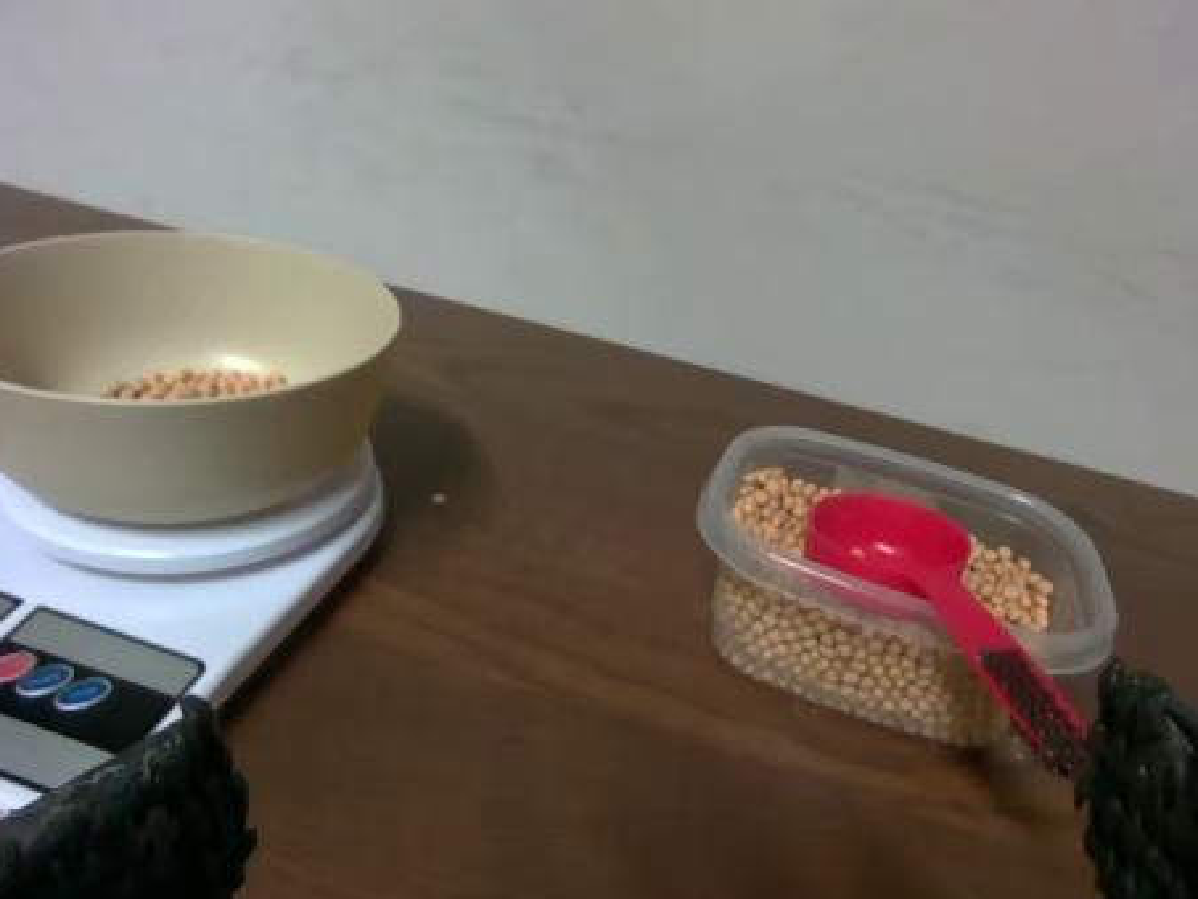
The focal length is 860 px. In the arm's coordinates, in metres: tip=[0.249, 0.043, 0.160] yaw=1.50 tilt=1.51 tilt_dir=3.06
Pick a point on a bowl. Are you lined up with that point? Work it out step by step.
Bowl: at (59, 315)
Spot straight below the gripper: below the picture
Gap right in the picture: about -0.238 m
Gap up in the picture: about 0.282 m
Picture right, in the arm's axes = (cos(yaw), sin(yaw)) = (cos(1.50), sin(1.50)) = (0.071, 0.997)
Picture up, in the arm's axes = (-sin(yaw), cos(yaw)) = (-0.997, 0.071)
Move = gap right * picture right + gap up * picture up = -0.238 * (0.071, 0.997) + 0.282 * (-0.997, 0.071) = (-0.298, -0.217) m
Goal = tip + move = (0.249, 0.043) + (-0.298, -0.217) = (-0.049, -0.174) m
Distance to move = sqrt((-0.298)^2 + (-0.217)^2) = 0.369 m
Lined up (within 0.02 m)? 0.369 >= 0.02, so no
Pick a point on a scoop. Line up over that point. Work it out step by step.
Scoop: at (876, 538)
Spot straight below the gripper: below the picture
Gap right in the picture: about 0.115 m
Gap up in the picture: about 0.233 m
Picture right, in the arm's axes = (cos(yaw), sin(yaw)) = (cos(1.50), sin(1.50)) = (0.071, 0.997)
Picture up, in the arm's axes = (-sin(yaw), cos(yaw)) = (-0.997, 0.071)
Move = gap right * picture right + gap up * picture up = 0.115 * (0.071, 0.997) + 0.233 * (-0.997, 0.071) = (-0.224, 0.131) m
Goal = tip + move = (0.249, 0.043) + (-0.224, 0.131) = (0.025, 0.174) m
Distance to move = sqrt((-0.224)^2 + 0.131^2) = 0.259 m
Already lined up (within 0.02 m)? 0.259 >= 0.02, so no
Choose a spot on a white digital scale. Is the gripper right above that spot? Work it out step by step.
White digital scale: at (19, 625)
Spot straight below the gripper: below the picture
Gap right in the picture: about -0.188 m
Gap up in the picture: about 0.160 m
Picture right, in the arm's axes = (cos(yaw), sin(yaw)) = (cos(1.50), sin(1.50)) = (0.071, 0.997)
Picture up, in the arm's axes = (-sin(yaw), cos(yaw)) = (-0.997, 0.071)
Move = gap right * picture right + gap up * picture up = -0.188 * (0.071, 0.997) + 0.160 * (-0.997, 0.071) = (-0.173, -0.176) m
Goal = tip + move = (0.249, 0.043) + (-0.173, -0.176) = (0.076, -0.133) m
Distance to move = sqrt((-0.173)^2 + (-0.176)^2) = 0.247 m
Lined up (within 0.02 m)? 0.247 >= 0.02, so no
